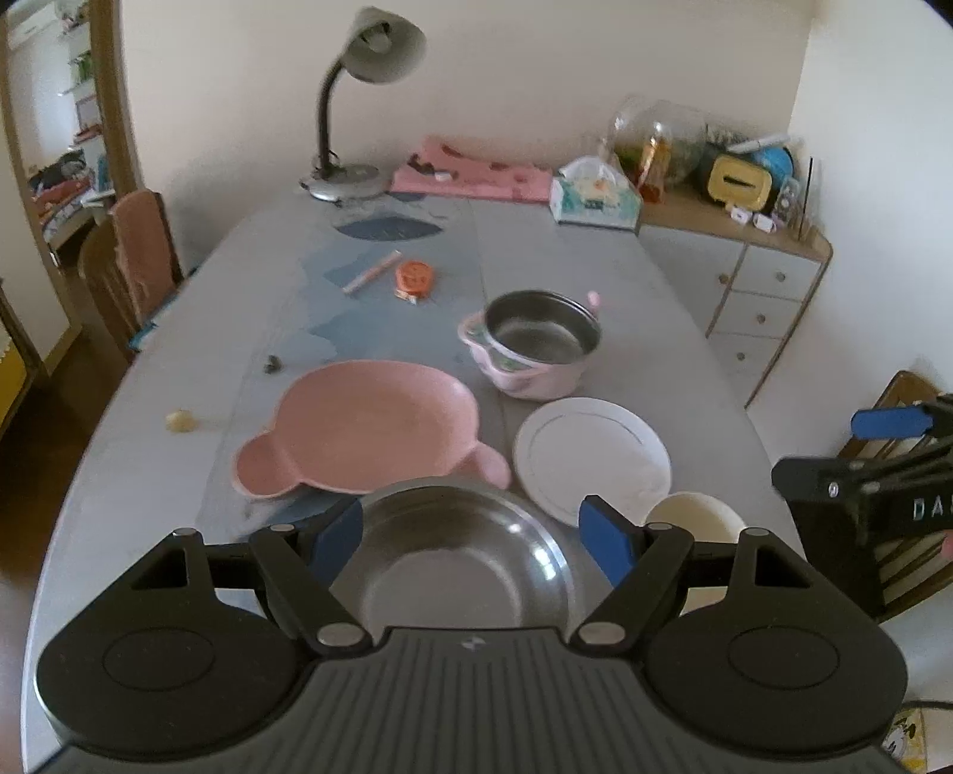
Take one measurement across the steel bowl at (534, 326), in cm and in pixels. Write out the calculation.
Physical size ~ 12.2 cm
Edges: (486, 327), (601, 327)
Size in pixels = 601 - 486 = 115 px
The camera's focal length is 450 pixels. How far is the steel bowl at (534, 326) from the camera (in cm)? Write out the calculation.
Depth = focal length * physical size / size in pixels = 450 * 12.2 / 115 = 47.7 cm
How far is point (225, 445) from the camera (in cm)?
40.1
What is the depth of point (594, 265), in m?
0.685
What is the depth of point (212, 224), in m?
1.058
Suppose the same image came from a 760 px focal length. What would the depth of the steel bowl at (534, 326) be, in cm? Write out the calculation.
Depth = focal length * physical size / size in pixels = 760 * 12.2 / 115 = 80.6 cm
